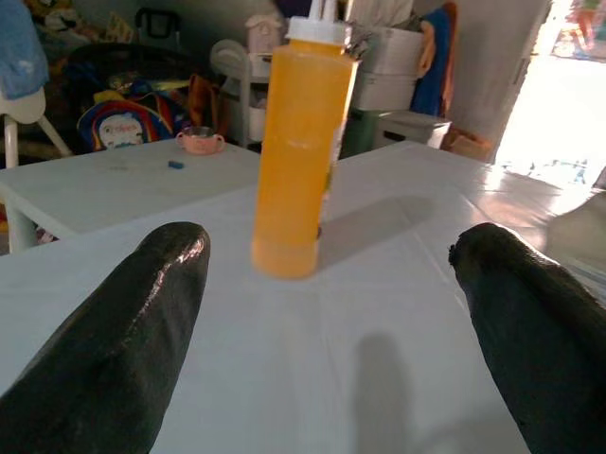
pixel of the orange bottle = (297, 152)
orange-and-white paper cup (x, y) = No orange-and-white paper cup in view
